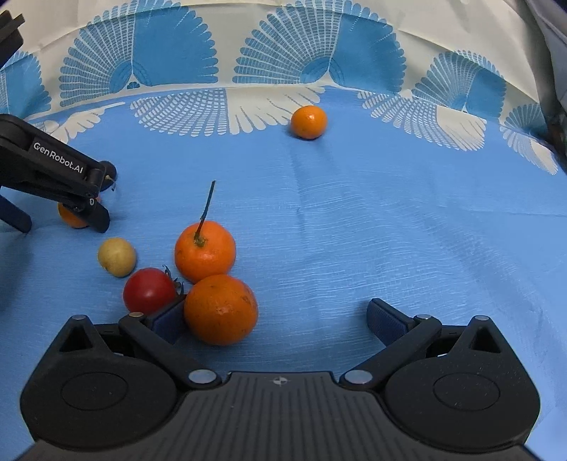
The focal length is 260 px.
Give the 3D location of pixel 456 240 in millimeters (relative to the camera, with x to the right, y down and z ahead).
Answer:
(145, 2, 184)

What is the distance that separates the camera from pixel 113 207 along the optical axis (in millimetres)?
189

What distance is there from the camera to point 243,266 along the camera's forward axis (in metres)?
0.165

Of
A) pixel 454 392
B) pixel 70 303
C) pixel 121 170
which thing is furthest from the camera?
pixel 121 170

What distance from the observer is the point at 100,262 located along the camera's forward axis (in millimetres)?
145

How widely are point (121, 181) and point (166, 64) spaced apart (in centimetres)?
22.1

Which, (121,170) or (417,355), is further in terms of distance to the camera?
(121,170)

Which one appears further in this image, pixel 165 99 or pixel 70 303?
pixel 165 99

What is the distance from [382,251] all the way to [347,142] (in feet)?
0.446

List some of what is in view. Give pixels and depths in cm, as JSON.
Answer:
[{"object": "red tomato", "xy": [148, 289], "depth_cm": 13.1}, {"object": "yellow fruit", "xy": [117, 256], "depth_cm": 14.6}, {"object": "lone orange", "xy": [308, 122], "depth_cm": 24.3}]

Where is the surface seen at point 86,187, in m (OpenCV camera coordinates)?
(-0.115, -0.030, 0.124)

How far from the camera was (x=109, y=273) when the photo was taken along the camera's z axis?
0.154 metres

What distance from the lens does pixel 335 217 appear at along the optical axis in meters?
0.193

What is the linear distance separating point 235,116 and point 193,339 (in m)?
0.243

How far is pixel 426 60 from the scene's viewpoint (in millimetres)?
323

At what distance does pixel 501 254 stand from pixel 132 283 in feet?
0.935

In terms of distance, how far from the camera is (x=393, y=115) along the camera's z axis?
0.312m

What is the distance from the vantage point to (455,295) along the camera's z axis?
0.502 ft
